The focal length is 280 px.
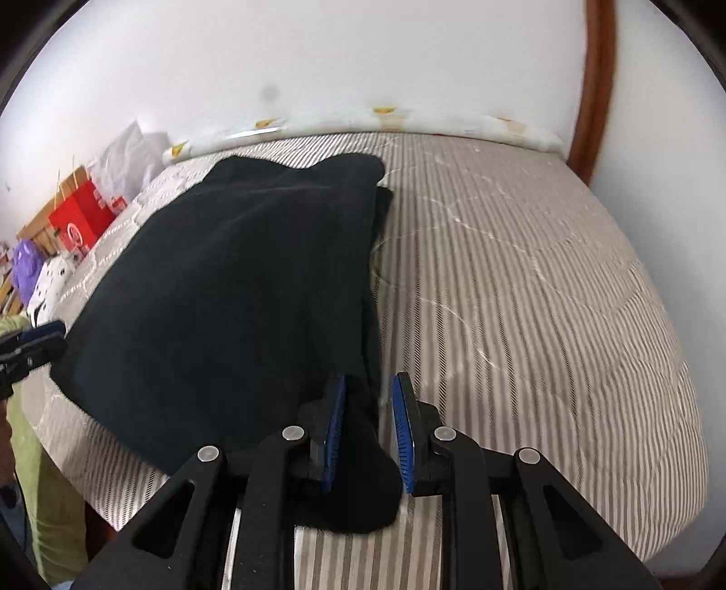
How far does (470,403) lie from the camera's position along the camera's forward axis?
155 mm

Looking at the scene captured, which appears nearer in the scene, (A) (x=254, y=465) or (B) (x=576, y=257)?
(A) (x=254, y=465)

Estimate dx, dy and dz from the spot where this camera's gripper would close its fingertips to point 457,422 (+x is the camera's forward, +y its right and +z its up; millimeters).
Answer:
(20, 51, -29)

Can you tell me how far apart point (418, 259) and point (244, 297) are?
146 millimetres

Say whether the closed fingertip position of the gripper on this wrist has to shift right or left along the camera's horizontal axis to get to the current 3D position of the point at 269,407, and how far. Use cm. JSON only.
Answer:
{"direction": "left", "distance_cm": 4.5}

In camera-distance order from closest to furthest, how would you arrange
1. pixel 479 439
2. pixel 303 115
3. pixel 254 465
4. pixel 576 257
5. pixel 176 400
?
pixel 254 465, pixel 176 400, pixel 479 439, pixel 576 257, pixel 303 115

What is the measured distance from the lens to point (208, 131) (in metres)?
0.492

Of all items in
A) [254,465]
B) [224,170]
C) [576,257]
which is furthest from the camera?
[224,170]

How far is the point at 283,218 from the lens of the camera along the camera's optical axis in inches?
6.73

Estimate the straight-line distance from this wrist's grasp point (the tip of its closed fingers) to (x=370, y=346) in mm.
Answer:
23

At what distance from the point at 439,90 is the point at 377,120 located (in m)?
0.149

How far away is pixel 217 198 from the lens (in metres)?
0.203

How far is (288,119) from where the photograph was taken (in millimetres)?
457

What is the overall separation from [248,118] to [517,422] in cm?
69.8

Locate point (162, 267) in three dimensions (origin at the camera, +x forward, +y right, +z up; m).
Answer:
(0.154, -0.140, 0.029)

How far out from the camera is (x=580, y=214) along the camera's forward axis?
0.276 m

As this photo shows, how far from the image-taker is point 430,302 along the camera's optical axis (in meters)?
0.203

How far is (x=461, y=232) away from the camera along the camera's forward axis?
0.823 ft

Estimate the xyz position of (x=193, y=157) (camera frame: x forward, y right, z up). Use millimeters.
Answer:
(491, -406, 358)

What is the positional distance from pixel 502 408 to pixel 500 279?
0.109 meters

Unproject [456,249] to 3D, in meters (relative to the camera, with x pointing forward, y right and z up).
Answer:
(0.237, 0.079, 0.054)

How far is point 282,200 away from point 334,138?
0.356 m

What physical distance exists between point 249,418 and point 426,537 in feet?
0.362

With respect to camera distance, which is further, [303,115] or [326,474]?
[303,115]

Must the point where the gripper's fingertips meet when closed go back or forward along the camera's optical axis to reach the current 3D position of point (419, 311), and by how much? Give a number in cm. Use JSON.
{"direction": "forward", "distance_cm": 7.0}

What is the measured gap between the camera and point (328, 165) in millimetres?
252
